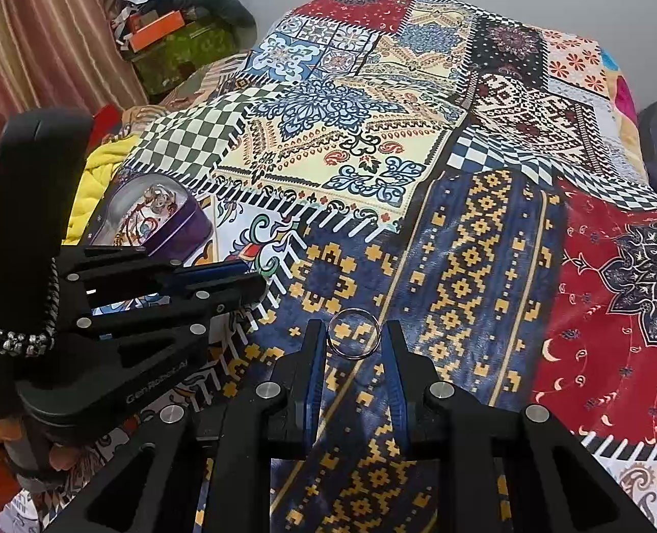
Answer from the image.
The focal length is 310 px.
**Next, the distance between the point at (164, 382) and the point at (341, 40). Answer in centimeters. Return JSON.**
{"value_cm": 60.1}

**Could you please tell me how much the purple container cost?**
I can't tell from the photo

**distance from camera to the patchwork bedspread near (487, 248)? Answer in centimeters. Return JSON.**
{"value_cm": 15.5}

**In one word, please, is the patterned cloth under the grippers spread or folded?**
Spread

**depth of the point at (490, 91)
Answer in centimeters. Return JSON.**
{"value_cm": 37.7}

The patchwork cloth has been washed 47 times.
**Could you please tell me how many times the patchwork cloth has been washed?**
The patchwork cloth has been washed 47 times.

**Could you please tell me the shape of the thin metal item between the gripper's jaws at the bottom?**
A round ring

**Can you measure the point at (308, 355) to the patchwork bedspread near (487, 248)? Answer in centimeters. Return JSON.**
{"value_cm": 11.5}

